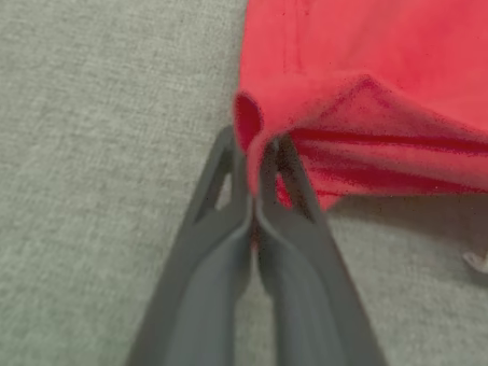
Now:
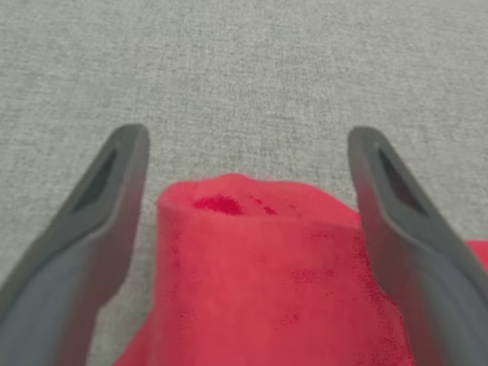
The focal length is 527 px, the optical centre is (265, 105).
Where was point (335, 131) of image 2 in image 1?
hidden
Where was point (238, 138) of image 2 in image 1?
hidden
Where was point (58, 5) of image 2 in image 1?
out of view
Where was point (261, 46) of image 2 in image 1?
out of view
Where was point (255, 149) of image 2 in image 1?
hidden
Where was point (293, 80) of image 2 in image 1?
out of view
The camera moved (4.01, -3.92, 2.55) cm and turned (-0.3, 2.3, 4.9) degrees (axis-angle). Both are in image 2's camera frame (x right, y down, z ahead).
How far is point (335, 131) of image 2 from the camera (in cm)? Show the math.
Match in image 1: hidden, so can't triangulate
Estimated depth: about 16.9 cm
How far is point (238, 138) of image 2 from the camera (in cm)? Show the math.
Match in image 1: hidden, so can't triangulate
Estimated depth: about 16.0 cm
